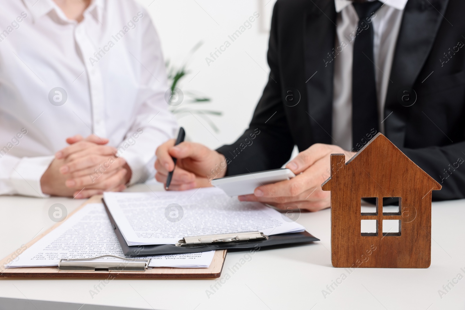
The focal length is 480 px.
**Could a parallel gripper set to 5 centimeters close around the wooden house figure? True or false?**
false

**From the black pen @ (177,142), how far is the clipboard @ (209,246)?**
The direct distance between the black pen @ (177,142) and the clipboard @ (209,246) works out to 29.0 centimeters.

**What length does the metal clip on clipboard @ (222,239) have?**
The object referred to as the metal clip on clipboard @ (222,239) is roughly 9.7 centimeters long.

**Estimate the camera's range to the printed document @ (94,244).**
From where the picture was taken, the printed document @ (94,244) is about 52.3 centimeters away.

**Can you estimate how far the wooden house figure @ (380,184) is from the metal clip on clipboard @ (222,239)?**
The straight-line distance between the metal clip on clipboard @ (222,239) and the wooden house figure @ (380,184) is 17.1 centimeters.

